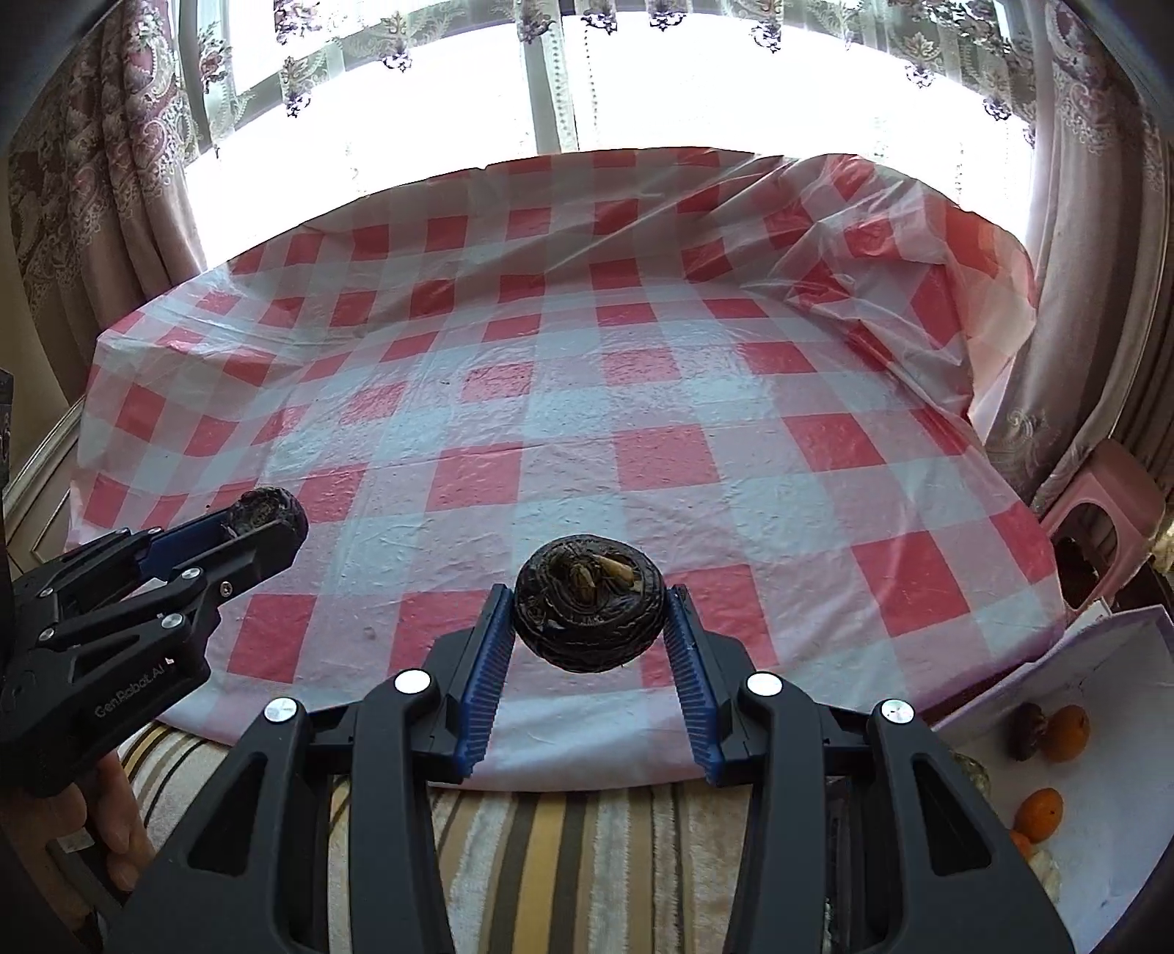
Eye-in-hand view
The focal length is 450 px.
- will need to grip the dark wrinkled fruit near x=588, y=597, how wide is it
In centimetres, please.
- About 3.8 centimetres.
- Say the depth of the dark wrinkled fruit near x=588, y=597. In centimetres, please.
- About 10.8 centimetres.
